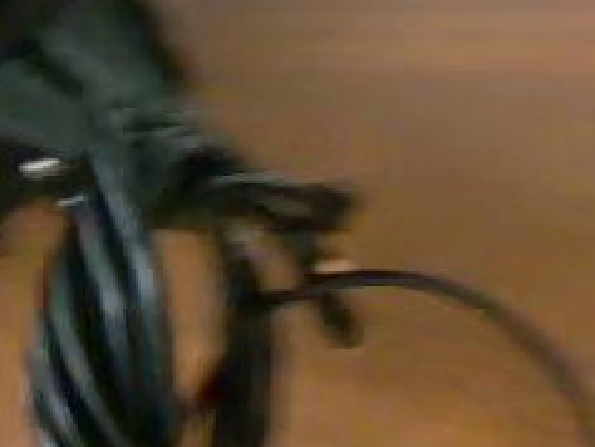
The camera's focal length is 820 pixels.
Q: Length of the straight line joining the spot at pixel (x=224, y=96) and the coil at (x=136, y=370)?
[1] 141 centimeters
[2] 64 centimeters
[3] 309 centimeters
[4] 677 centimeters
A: 2
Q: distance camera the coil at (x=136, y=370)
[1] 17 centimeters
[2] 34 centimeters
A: 1
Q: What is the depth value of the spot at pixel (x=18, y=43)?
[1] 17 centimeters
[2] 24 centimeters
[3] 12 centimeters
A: 2
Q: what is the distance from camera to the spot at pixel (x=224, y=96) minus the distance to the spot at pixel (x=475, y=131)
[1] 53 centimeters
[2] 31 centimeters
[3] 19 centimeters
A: 3
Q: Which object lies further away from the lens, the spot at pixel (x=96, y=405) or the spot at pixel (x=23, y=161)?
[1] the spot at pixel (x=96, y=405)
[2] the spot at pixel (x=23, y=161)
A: 2
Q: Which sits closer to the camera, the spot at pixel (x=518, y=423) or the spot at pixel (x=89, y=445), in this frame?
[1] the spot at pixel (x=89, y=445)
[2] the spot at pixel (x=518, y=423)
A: 1
